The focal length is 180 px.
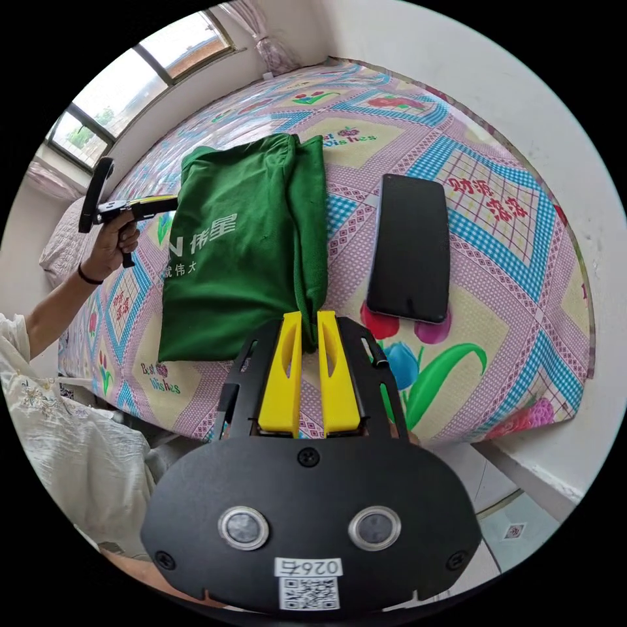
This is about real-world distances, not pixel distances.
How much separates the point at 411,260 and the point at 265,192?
0.723 feet

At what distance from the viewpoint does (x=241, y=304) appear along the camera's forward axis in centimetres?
21.1

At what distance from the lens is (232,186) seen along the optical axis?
0.248m

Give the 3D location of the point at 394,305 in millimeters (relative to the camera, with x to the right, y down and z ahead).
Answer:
(80, -12, 175)

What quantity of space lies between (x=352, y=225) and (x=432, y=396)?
0.217m

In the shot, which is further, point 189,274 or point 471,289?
point 189,274

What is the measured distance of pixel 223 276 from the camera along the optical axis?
223 mm

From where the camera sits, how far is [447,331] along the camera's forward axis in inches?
6.62

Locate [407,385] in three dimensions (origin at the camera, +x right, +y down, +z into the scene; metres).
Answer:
(0.096, 0.071, 0.171)

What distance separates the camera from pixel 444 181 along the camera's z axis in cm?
18.4

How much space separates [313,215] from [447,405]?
270mm

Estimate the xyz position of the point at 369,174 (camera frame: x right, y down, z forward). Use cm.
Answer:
(7.8, -20.6, 21.1)

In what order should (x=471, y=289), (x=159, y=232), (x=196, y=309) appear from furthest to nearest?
(x=159, y=232) > (x=196, y=309) > (x=471, y=289)

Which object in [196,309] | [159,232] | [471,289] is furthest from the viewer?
[159,232]

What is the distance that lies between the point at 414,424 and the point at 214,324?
0.266 meters

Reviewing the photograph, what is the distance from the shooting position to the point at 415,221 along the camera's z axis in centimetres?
18.0

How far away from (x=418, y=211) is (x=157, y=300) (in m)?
0.449

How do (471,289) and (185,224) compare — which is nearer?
(471,289)

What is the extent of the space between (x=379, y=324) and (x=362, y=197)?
6.60 inches

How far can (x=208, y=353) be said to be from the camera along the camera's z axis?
211 millimetres

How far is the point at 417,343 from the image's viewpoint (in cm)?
17.4

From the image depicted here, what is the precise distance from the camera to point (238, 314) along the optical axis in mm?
212
